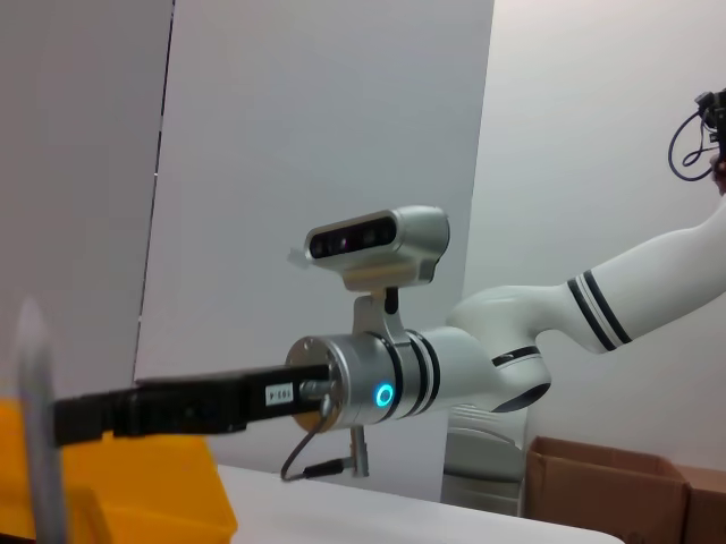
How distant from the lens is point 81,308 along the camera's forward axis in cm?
75.9

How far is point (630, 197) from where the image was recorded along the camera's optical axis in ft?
8.514

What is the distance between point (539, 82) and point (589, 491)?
1502 millimetres

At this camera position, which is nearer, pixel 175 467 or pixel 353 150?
pixel 175 467

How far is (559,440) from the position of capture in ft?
8.987

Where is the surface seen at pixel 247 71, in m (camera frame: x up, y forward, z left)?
(0.260, 0.885, 0.137)

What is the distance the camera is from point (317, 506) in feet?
2.392

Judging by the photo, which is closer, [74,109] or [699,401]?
[74,109]

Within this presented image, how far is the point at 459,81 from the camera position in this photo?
84.1cm

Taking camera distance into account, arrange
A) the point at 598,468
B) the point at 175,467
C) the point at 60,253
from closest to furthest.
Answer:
the point at 175,467, the point at 60,253, the point at 598,468

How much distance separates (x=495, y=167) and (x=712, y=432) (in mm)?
1316

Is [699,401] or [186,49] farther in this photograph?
[699,401]

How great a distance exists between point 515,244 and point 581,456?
87.9cm

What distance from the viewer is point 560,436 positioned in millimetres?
2764

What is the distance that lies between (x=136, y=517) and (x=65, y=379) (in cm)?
29.8

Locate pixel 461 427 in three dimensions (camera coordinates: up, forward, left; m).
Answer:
(-0.588, 2.665, -0.407)

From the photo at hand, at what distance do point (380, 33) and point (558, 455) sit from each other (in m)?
2.265

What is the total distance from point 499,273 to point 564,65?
2.697 feet

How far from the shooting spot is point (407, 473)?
836 millimetres

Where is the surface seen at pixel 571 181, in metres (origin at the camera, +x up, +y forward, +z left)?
(0.355, 2.628, -0.816)

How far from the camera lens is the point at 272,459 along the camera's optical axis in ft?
2.831

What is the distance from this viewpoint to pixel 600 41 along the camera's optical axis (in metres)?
2.607

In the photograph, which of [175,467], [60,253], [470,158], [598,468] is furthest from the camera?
[598,468]
